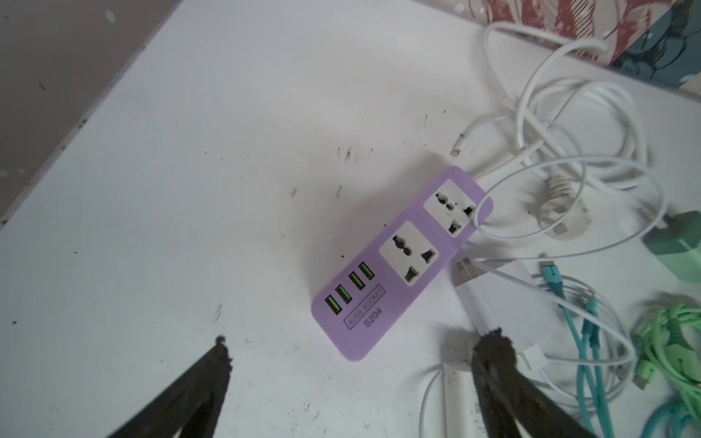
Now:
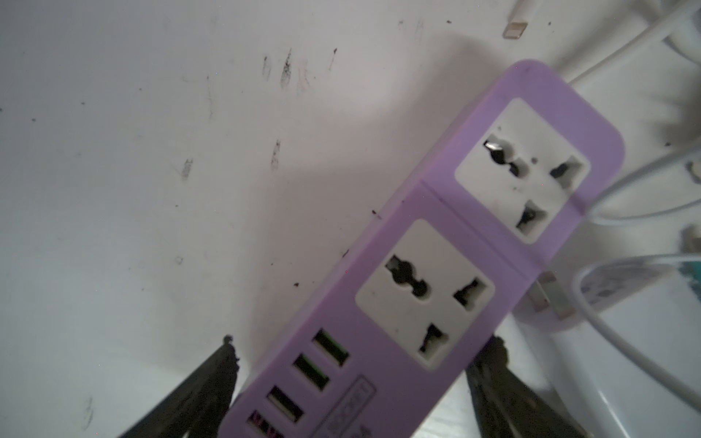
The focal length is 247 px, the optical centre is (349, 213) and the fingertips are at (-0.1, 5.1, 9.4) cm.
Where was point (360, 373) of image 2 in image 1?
[378, 283]
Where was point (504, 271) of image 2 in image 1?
[443, 248]
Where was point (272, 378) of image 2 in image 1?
[339, 280]
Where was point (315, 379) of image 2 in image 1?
[358, 285]
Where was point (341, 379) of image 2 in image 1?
[370, 285]
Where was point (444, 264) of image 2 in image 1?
[417, 241]
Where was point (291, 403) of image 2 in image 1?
[346, 293]
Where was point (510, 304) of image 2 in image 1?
[445, 263]
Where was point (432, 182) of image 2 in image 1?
[413, 207]
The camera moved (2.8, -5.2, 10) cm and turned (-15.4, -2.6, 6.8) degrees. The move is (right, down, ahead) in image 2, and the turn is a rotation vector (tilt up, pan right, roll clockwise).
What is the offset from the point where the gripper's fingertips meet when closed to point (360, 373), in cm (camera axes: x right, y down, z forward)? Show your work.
Same point in image 1: (378, 283)
Lens distortion: small
Without the rotation = (378, 283) rotated by (15.4, 2.6, -6.8) degrees = (392, 211)
Parallax in y = 211 - 373 = -162 px
Pixels from centre = 211 - 213 = -2 px
Depth = (focal length × move down - pixels from centre × move ahead) / parallax = (247 × (-5.2) - (-2) × 10) / (-162) = (-1284.4 - (-20)) / (-162) = -1264.4 / (-162) = 7.8 cm
Right of the camera ≈ 0.3 cm
Down from the camera ≈ 4.7 cm
From the fingertips = (right, down, depth) - fingertips = (0.3, 4.7, 7.8) - (-0.1, 5.1, 9.4) = (0.4, -0.4, -1.6) cm
Between the fingers? maybe
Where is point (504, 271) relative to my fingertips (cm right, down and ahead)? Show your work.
Same point in image 1: (443, 248)
Lens distortion: small
Without the rotation = (443, 248) rotated by (15.4, 2.6, -6.8) degrees = (456, 169)
Parallax in y = 169 - 271 = -102 px
Pixels from centre = 169 - 213 = -44 px
Depth = (focal length × move down - pixels from centre × move ahead) / parallax = (247 × (-5.2) - (-44) × 10) / (-102) = (-1284.4 - (-440)) / (-102) = -844.4 / (-102) = 8.3 cm
Right of the camera = (x - centre x) × depth / focal length = (504 - 349) × 8.3 / 247 = 5.2 cm
Down from the camera = (y - centre y) × depth / focal length = (271 - 213) × 8.3 / 247 = 1.9 cm
From the fingertips = (right, down, depth) - fingertips = (5.2, 1.9, 8.3) - (-0.1, 5.1, 9.4) = (5.3, -3.2, -1.1) cm
Between the fingers? no
